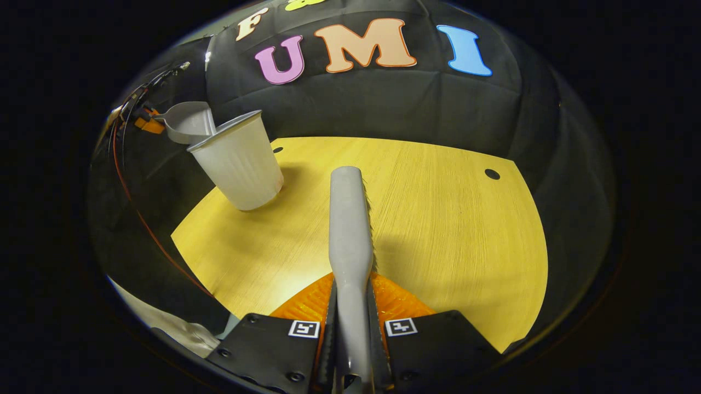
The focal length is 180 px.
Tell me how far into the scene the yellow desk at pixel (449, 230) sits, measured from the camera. 28.4 cm.
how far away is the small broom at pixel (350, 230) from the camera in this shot 12.2 cm.
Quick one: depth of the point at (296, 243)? 32.0 cm.
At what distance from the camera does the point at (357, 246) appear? 11.5 cm.
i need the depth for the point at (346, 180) 15.1 cm.
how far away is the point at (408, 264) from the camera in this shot 25.8 cm.
